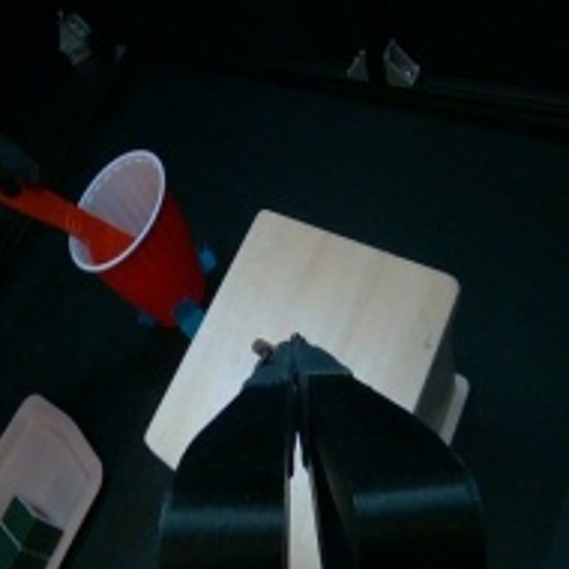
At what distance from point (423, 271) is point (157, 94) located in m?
0.529

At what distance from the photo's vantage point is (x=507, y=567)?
29.0 cm

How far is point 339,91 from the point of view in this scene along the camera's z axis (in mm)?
525

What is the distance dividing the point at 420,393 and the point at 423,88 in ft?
0.946

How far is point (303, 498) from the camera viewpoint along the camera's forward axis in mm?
249

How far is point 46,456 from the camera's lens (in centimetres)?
47.7

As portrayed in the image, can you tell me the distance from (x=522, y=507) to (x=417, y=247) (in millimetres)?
178

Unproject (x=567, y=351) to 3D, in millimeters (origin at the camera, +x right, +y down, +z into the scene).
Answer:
(199, 36, 332)

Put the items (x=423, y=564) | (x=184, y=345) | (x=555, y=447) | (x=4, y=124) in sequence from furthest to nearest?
(x=4, y=124), (x=184, y=345), (x=555, y=447), (x=423, y=564)

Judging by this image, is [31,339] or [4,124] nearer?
[31,339]

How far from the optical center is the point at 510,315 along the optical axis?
0.358 meters

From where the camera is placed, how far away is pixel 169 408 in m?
0.304

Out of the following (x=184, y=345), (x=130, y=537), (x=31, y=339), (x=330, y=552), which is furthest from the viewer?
(x=31, y=339)

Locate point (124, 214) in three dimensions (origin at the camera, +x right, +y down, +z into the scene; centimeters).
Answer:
(-15.8, -5.2, 46.1)

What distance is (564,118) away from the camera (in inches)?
15.70

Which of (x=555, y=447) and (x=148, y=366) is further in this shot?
(x=148, y=366)

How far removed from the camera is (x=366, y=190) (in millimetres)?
464

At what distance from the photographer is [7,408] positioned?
0.534 metres

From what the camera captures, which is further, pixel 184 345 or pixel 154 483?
pixel 184 345

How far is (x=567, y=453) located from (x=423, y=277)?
0.451ft

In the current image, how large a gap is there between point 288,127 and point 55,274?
33.6 cm

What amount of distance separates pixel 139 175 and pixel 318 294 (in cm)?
23.4

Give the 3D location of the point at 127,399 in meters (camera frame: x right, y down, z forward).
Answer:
(-0.159, 0.088, 0.469)
